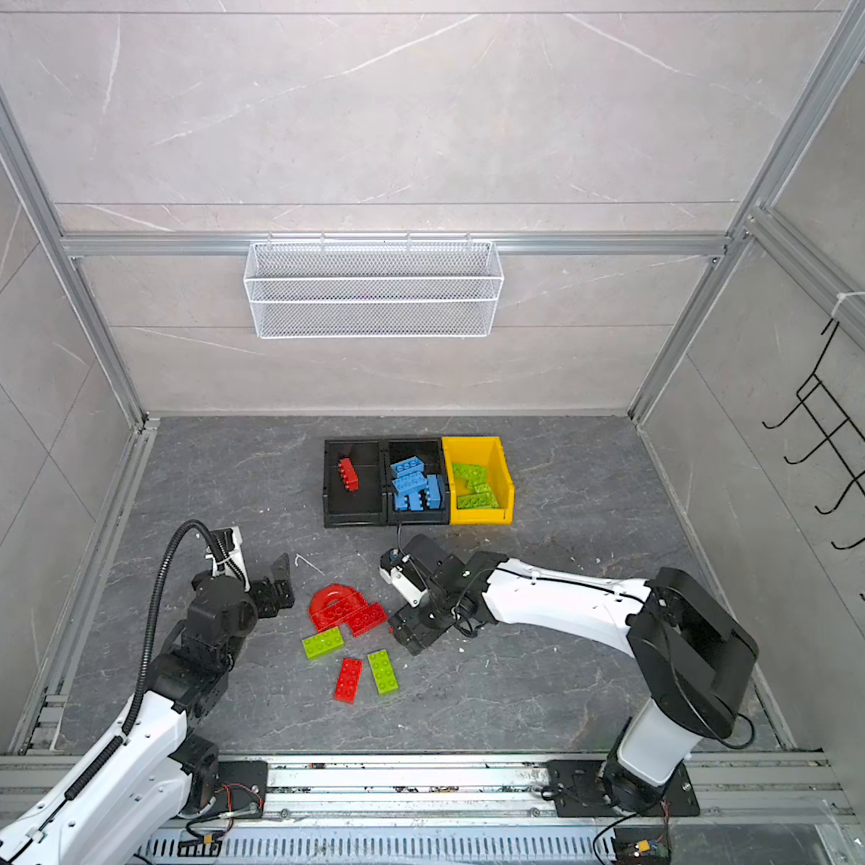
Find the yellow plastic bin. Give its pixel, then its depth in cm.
(480, 478), 110.6 cm
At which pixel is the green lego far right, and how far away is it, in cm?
(471, 476), 109.4 cm
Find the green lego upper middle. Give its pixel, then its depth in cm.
(479, 497), 105.5 cm
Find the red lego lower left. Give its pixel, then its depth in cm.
(349, 678), 83.7 cm
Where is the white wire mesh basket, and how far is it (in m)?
(285, 298), 0.956 m
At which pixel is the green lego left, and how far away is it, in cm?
(325, 642), 87.4 cm
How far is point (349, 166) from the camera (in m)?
0.85
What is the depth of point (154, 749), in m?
0.53
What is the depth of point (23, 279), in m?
0.86
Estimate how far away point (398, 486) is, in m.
1.04
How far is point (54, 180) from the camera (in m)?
0.86
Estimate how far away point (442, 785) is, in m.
0.76
